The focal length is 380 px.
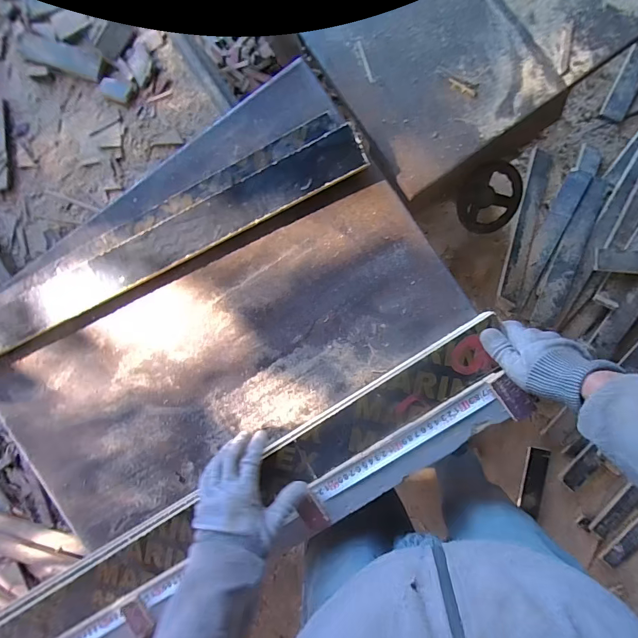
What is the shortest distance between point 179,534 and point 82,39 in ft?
2.64

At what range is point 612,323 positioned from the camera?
1145 mm

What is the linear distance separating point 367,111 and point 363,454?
476 millimetres

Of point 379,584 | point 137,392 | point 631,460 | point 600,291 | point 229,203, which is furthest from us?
point 600,291

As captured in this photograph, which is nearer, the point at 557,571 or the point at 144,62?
the point at 557,571

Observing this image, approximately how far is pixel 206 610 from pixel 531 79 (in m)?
0.75

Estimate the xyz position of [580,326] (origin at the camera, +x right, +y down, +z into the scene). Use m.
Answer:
(0.807, 0.023, 1.184)

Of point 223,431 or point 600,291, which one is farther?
point 600,291

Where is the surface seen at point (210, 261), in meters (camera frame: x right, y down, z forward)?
(-0.163, -0.086, 0.574)

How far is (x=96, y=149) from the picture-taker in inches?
25.47

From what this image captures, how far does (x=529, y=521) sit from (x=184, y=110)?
788mm

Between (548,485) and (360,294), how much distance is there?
1.14m

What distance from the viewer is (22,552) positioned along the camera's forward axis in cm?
135.1

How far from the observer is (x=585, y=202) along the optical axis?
1144 millimetres

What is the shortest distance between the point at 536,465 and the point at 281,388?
109.9cm

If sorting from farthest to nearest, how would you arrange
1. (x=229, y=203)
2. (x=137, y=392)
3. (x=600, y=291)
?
1. (x=600, y=291)
2. (x=137, y=392)
3. (x=229, y=203)

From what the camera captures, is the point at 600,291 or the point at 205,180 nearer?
the point at 205,180

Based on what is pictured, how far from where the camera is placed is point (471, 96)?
1.723 ft

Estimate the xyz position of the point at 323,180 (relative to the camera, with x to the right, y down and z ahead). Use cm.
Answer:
(0.6, -18.8, 52.0)

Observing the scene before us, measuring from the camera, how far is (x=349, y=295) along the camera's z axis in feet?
1.83

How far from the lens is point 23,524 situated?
1384 millimetres

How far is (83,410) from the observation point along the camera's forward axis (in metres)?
0.61

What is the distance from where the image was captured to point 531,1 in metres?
0.51
